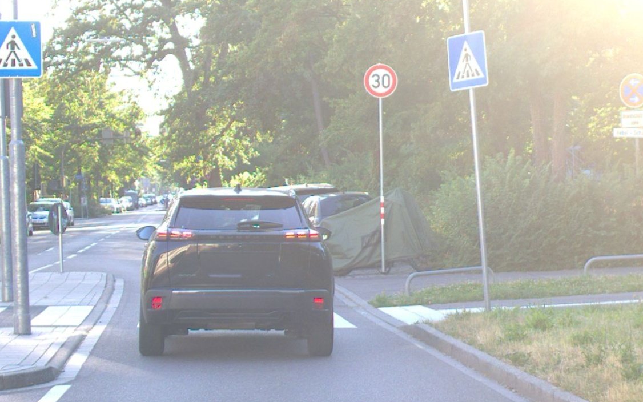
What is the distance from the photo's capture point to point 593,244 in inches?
1341

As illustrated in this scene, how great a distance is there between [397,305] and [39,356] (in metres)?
9.47

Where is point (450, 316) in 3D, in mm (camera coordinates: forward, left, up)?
(22409, -1483, -1309)

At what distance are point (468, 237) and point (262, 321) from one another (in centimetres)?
1755

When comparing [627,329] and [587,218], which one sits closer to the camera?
[627,329]

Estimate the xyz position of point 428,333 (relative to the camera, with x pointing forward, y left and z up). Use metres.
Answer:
(20.52, -1.12, -1.38)

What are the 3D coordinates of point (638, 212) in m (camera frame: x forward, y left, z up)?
(34.43, -5.60, -0.20)

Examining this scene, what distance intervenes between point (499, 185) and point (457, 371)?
1894cm

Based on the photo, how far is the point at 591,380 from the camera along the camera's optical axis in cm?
1379

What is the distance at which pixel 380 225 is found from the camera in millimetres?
35294

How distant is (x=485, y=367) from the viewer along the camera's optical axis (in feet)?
53.9

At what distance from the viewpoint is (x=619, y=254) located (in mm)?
28492

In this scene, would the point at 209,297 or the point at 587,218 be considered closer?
the point at 209,297

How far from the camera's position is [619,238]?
34.2 meters

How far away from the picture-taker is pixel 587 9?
112 ft

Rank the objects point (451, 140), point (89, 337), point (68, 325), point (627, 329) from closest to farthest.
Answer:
point (627, 329), point (89, 337), point (68, 325), point (451, 140)

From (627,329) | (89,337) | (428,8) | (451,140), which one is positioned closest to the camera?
(627,329)

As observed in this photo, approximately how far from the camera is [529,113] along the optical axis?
4233 cm

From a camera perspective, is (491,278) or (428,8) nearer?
(491,278)

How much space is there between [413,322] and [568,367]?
24.8 ft

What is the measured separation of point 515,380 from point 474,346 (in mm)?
2291

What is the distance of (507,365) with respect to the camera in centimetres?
1559

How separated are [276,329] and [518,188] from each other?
17.2 metres
